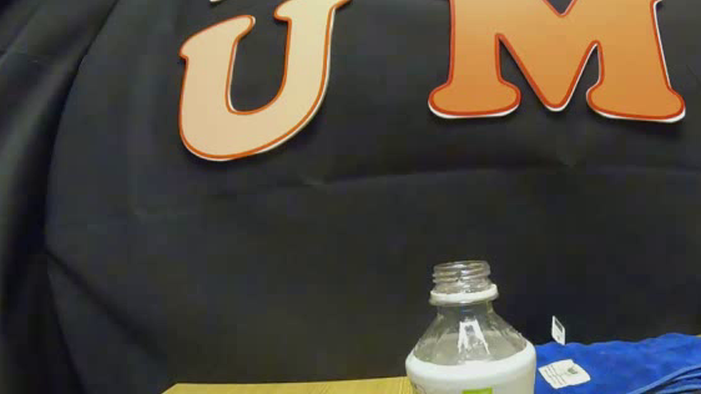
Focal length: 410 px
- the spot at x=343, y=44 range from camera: 52.2 cm
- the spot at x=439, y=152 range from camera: 47.1 cm
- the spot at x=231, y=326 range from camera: 54.2 cm
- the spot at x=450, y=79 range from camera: 47.1 cm
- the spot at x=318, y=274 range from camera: 50.7 cm
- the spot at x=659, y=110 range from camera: 40.5 cm
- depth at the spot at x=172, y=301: 56.4 cm
